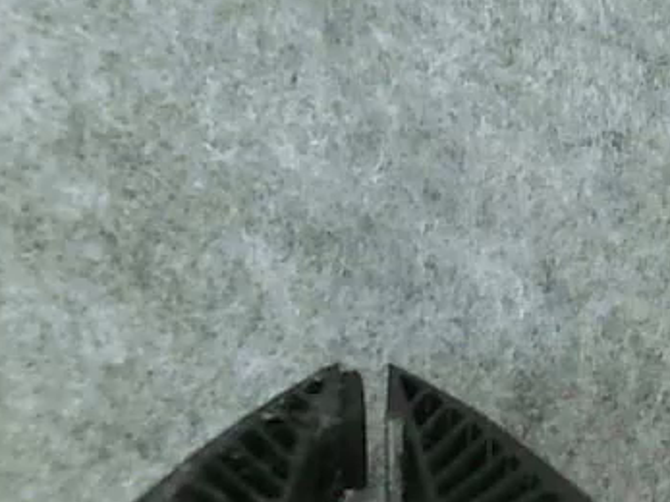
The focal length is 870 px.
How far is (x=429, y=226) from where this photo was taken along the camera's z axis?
0.150m

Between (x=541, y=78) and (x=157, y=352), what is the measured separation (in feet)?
0.266

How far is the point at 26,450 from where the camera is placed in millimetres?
139

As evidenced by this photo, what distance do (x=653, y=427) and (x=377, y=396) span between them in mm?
51

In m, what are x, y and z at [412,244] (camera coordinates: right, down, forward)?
(0.013, -0.001, 0.149)

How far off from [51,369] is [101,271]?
17 millimetres

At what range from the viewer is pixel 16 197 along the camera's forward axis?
143 mm

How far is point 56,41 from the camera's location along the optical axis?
146 mm

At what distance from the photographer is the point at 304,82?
15.0 cm

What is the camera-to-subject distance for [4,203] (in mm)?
143

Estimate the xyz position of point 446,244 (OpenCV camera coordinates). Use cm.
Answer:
(1.9, -0.1, 15.0)

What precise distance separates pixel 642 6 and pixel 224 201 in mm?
84

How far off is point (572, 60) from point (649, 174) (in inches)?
0.99

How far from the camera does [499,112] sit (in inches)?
6.04

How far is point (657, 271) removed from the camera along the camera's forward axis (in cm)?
15.5

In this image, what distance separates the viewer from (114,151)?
145mm

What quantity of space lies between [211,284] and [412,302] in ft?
0.109

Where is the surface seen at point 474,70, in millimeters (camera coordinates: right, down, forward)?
(24, -32, 153)
